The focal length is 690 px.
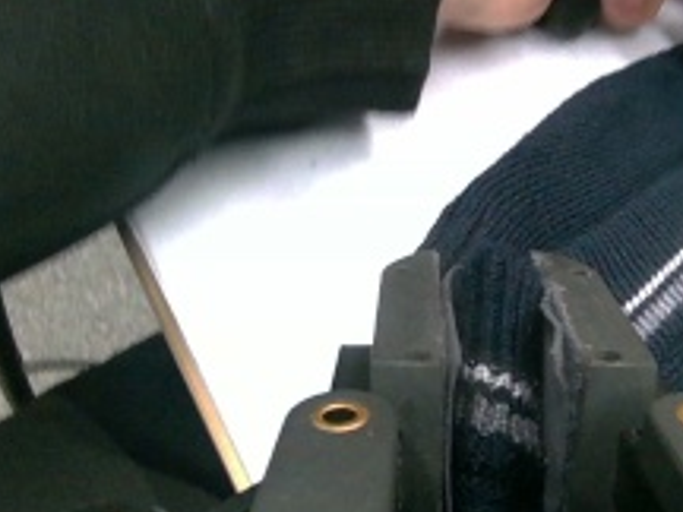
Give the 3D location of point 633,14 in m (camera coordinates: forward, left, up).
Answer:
(0.198, -0.087, 0.072)

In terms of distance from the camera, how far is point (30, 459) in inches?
7.84

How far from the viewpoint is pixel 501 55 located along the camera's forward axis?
0.686 feet

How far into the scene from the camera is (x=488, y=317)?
0.100m

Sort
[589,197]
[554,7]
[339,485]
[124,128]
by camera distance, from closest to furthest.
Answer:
[339,485] → [124,128] → [589,197] → [554,7]

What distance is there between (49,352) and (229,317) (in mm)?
844

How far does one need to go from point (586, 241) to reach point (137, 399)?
138 mm

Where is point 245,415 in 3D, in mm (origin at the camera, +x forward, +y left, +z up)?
(146, 20, -34)

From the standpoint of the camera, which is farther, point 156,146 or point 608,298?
point 156,146

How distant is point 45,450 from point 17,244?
0.086 metres

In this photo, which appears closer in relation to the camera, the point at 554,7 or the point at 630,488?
the point at 630,488

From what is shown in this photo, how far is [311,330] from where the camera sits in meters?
0.157

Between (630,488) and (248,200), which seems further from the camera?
(248,200)

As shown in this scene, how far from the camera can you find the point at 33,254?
14.5 centimetres

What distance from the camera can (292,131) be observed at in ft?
0.612

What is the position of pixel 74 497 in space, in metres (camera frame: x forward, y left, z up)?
(0.190, 0.071, -0.065)

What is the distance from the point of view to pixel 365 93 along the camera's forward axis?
0.167 m

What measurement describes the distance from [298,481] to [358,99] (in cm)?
12.2

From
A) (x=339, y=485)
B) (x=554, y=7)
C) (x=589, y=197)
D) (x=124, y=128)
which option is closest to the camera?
(x=339, y=485)

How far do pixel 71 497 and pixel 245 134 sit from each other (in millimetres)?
107

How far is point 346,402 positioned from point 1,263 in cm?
9.4

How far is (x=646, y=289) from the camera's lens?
13.5 centimetres

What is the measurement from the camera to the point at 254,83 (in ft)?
0.496
